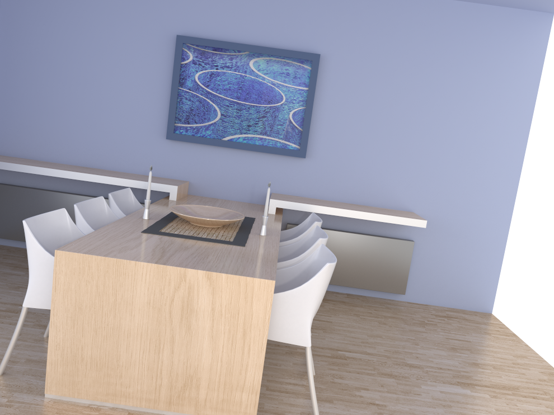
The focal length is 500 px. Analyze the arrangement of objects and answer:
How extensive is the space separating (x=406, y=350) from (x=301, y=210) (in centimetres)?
135

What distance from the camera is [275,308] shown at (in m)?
2.40

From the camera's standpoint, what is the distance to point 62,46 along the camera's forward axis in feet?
14.4

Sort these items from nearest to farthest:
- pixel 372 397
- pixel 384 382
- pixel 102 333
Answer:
1. pixel 102 333
2. pixel 372 397
3. pixel 384 382

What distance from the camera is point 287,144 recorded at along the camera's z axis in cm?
439

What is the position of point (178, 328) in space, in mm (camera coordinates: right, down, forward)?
(-452, 551, 2268)

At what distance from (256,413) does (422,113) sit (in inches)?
121

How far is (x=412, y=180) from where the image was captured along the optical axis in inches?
176

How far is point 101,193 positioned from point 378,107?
2.63m

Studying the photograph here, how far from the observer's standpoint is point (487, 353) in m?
3.64

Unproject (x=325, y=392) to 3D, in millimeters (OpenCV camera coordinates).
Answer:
(267, 1024, 2739)

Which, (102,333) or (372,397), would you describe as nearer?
(102,333)

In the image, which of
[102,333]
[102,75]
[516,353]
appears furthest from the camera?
[102,75]

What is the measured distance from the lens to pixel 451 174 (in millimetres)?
4456

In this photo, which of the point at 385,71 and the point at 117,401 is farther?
the point at 385,71

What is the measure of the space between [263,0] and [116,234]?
2.63 meters

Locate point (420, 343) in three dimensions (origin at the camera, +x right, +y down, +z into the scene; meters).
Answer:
(1.05, 1.00, 3.64)

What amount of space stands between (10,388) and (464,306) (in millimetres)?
3766

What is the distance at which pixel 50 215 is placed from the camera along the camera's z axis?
2.73 metres

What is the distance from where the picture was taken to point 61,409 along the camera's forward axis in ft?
7.41

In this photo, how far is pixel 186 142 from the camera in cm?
448

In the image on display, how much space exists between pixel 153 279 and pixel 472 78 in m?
3.41

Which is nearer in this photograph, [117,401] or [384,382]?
[117,401]
